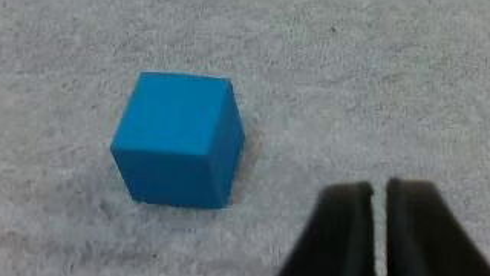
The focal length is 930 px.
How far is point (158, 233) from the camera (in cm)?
37.0
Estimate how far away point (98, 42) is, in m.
0.447
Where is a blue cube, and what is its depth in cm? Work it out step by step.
Pixel: (178, 138)
Edge pixels: (171, 206), (183, 73)
Size in pixels = sqrt((183 - 171)^2 + (206 - 73)^2) = 134 px
Real size ≈ 5.4 cm
Distance = focal length * real size / size in pixels = 930 * 5.4 / 134 = 37.5 cm
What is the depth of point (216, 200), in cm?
36.9
